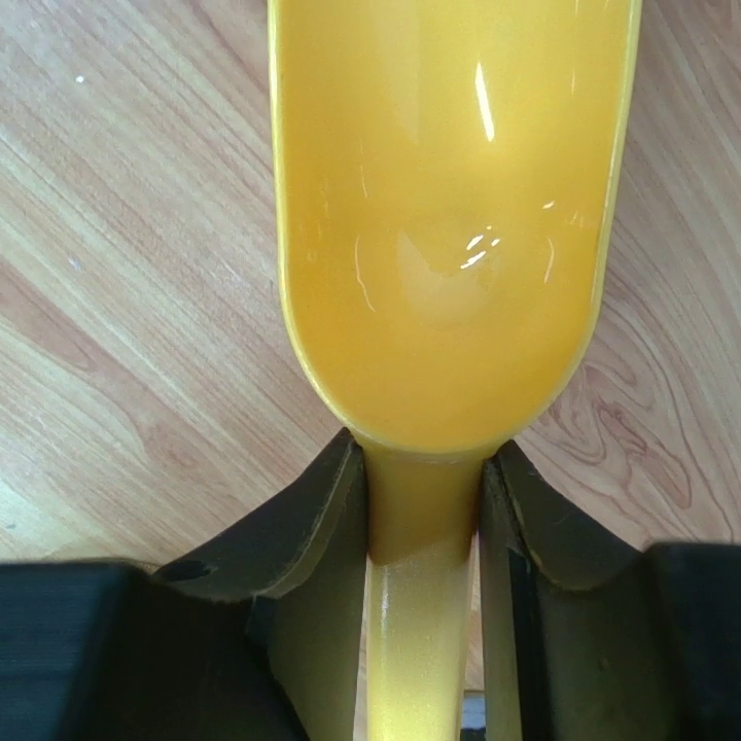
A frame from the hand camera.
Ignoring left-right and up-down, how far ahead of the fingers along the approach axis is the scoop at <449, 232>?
0.013 m
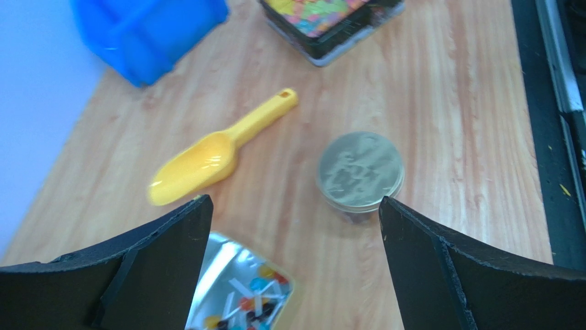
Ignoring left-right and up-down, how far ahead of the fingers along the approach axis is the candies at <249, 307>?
0.006 m
